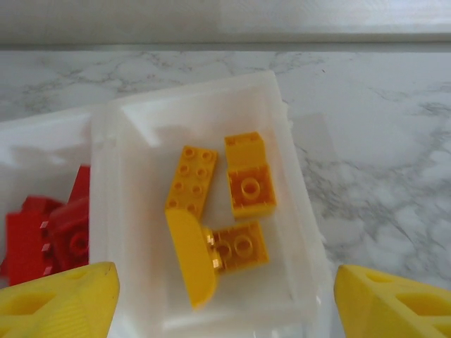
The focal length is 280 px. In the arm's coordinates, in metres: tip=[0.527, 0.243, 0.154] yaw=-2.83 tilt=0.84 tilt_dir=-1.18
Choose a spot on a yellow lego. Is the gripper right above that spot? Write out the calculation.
Yellow lego: pixel (196, 165)
Spot straight below the gripper: (244, 285)
Gap right in the picture ~ -0.038 m
Gap up in the picture ~ 0.096 m
Picture right, in the arm's axes = (cos(yaw), sin(yaw)) = (cos(-2.83), sin(-2.83)) = (-0.952, -0.307)
Picture up, in the arm's axes = (-sin(yaw), cos(yaw)) = (0.307, -0.952)
Move = gap right * picture right + gap up * picture up = -0.038 * (-0.952, -0.307) + 0.096 * (0.307, -0.952) = (0.066, -0.080) m
Target = tip + move = (0.527, 0.243) + (0.066, -0.080) = (0.593, 0.163) m
Length of the move = sqrt(0.066**2 + (-0.080)**2) = 0.104 m
Lined up (within 0.02 m)? 0.104 >= 0.02, so no
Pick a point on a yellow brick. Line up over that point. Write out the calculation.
Yellow brick: pixel (240, 246)
Spot straight below the gripper: (244, 285)
Gap right in the picture ~ -0.001 m
Gap up in the picture ~ 0.027 m
Picture right, in the arm's axes = (cos(yaw), sin(yaw)) = (cos(-2.83), sin(-2.83)) = (-0.952, -0.307)
Picture up, in the arm's axes = (-sin(yaw), cos(yaw)) = (0.307, -0.952)
Move = gap right * picture right + gap up * picture up = -0.001 * (-0.952, -0.307) + 0.027 * (0.307, -0.952) = (0.009, -0.025) m
Target = tip + move = (0.527, 0.243) + (0.009, -0.025) = (0.536, 0.218) m
Length of the move = sqrt(0.009**2 + (-0.025)**2) = 0.027 m
Lined up before moving (within 0.02 m)? 0.027 >= 0.02, so no
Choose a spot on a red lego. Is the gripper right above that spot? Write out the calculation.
Red lego: pixel (69, 221)
Spot straight below the gripper: (244, 285)
Gap right in the picture ~ -0.120 m
Gap up in the picture ~ 0.040 m
Picture right, in the arm's axes = (cos(yaw), sin(yaw)) = (cos(-2.83), sin(-2.83)) = (-0.952, -0.307)
Picture up, in the arm's axes = (-sin(yaw), cos(yaw)) = (0.307, -0.952)
Move = gap right * picture right + gap up * picture up = -0.120 * (-0.952, -0.307) + 0.040 * (0.307, -0.952) = (0.127, -0.001) m
Target = tip + move = (0.527, 0.243) + (0.127, -0.001) = (0.654, 0.242) m
Length of the move = sqrt(0.127**2 + (-0.001)**2) = 0.127 m
Lined up (within 0.02 m)? 0.127 >= 0.02, so no
